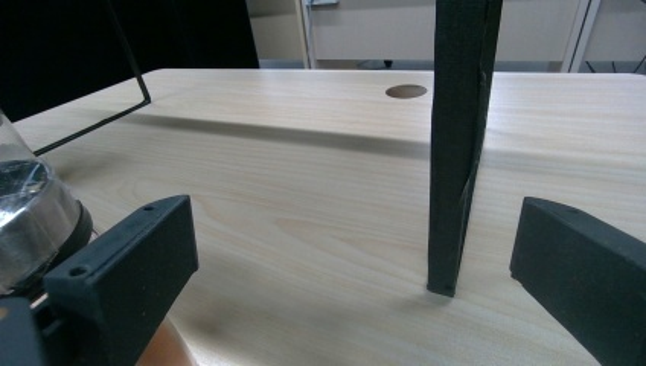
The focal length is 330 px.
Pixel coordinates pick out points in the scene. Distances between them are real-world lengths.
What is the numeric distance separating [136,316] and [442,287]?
13.7cm

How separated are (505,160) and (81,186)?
1.181 ft

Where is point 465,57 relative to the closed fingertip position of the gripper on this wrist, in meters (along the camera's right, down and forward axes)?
(0.038, -0.048, -0.004)

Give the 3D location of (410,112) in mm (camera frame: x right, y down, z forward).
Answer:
(92, -74, 348)

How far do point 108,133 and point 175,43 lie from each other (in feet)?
3.039

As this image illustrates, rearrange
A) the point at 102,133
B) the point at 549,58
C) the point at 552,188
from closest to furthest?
the point at 552,188 → the point at 102,133 → the point at 549,58

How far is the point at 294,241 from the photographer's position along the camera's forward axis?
20.3 centimetres

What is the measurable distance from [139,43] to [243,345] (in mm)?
1202

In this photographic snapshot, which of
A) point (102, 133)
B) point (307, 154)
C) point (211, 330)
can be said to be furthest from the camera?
point (102, 133)

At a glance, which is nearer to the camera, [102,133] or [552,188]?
[552,188]

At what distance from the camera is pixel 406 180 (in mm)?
246

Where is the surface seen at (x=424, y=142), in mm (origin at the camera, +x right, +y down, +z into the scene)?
(89, -36, 291)

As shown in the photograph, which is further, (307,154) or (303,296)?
(307,154)

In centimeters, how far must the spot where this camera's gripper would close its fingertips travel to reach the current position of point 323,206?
11.7

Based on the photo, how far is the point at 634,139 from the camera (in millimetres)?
271

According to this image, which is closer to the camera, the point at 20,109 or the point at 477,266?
the point at 477,266

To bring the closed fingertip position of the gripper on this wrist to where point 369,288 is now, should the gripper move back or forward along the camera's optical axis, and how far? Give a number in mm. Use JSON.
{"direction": "forward", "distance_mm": 57}

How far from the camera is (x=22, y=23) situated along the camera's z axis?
2.666 feet

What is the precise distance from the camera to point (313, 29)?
68.12 inches

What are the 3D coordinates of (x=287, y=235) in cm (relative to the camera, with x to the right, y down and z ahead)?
(-2.2, 3.3, 20.8)

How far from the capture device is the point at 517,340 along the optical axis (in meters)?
0.141

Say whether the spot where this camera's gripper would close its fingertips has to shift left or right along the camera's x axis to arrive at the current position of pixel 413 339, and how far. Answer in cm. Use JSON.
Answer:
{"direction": "right", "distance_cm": 3.1}

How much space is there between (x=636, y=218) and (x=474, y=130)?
15.7cm

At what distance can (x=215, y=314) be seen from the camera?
166 mm

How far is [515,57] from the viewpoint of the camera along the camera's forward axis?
4.529 ft

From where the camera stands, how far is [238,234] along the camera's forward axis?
21.5 cm

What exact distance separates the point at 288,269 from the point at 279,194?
0.074 meters
